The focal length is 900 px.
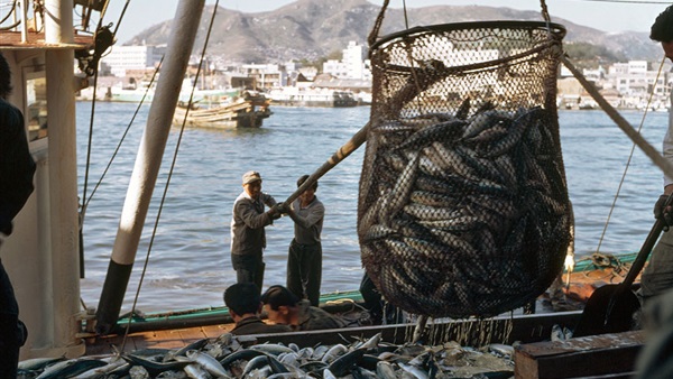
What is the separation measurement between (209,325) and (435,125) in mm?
4924

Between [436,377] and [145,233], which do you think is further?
[145,233]

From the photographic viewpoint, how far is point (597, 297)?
5.01 metres

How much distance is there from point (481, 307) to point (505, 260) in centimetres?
25

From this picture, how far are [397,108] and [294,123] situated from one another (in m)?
65.2

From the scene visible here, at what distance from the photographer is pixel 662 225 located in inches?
167

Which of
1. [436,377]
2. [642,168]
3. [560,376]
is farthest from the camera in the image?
[642,168]

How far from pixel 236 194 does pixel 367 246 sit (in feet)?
99.8

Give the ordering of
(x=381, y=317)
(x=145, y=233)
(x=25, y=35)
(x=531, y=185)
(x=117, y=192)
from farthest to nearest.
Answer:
1. (x=117, y=192)
2. (x=145, y=233)
3. (x=381, y=317)
4. (x=25, y=35)
5. (x=531, y=185)

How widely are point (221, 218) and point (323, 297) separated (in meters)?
18.9

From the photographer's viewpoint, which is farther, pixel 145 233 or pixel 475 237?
pixel 145 233

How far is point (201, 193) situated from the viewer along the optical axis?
115 feet

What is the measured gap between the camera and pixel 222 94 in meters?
78.1

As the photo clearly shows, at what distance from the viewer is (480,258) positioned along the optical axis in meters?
3.88

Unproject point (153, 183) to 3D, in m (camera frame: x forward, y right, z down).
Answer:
(6.04, -1.22, -0.04)

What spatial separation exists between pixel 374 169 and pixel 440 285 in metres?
0.61

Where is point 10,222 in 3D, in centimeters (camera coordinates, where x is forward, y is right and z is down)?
(329, -118, 12)

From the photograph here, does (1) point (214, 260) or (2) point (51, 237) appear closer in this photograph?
(2) point (51, 237)

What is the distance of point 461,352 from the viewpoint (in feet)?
16.6

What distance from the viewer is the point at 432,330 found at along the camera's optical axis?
211 inches

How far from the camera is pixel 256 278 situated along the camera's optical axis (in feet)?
30.7

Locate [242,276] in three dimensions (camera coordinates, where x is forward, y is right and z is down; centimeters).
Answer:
(920, -95, 88)

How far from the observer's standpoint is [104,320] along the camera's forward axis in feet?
21.6
